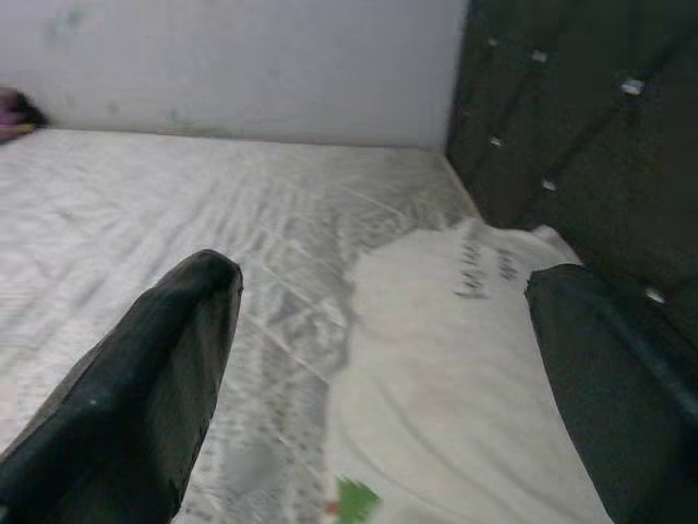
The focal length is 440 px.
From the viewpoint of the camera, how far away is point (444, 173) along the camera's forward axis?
1.222 meters

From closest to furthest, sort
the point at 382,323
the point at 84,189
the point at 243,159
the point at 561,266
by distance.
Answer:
the point at 561,266, the point at 382,323, the point at 84,189, the point at 243,159

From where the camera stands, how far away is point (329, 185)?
112.2 centimetres

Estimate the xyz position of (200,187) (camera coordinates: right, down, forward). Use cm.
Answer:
(-35.9, -16.4, 106.2)

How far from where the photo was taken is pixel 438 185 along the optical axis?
1.156m

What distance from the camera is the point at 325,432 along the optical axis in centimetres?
51.8

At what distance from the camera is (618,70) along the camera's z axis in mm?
556

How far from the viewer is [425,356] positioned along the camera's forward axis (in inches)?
15.68

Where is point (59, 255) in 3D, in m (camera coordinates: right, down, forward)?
(-0.513, 0.000, 0.781)

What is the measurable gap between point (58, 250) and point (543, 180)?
855 millimetres

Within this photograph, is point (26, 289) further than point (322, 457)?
Yes

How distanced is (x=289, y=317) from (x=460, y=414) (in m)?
0.387

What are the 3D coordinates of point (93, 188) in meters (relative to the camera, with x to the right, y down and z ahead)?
(-0.592, -0.155, 1.021)

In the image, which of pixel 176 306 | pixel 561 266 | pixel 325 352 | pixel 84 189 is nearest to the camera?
pixel 176 306

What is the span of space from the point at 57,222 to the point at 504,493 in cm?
92.9

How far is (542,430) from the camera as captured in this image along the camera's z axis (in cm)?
33.6

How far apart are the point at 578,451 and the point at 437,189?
1.079 meters

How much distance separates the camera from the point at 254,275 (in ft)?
2.528

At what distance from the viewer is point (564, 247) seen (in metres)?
0.612

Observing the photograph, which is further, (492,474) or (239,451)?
(239,451)

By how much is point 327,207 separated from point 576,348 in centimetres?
94.2

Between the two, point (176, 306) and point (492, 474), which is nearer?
point (176, 306)

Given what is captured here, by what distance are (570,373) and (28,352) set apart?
695mm
